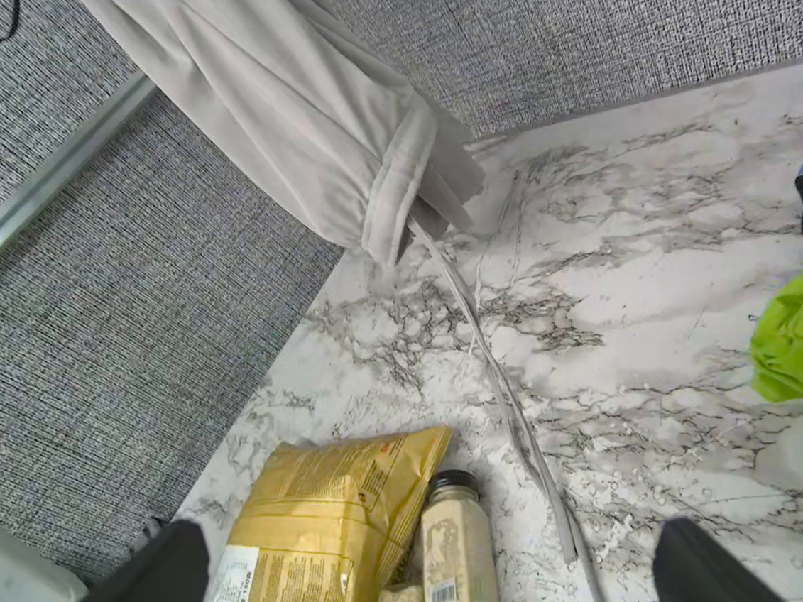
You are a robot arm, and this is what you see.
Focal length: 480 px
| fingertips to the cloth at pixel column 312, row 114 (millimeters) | 299 |
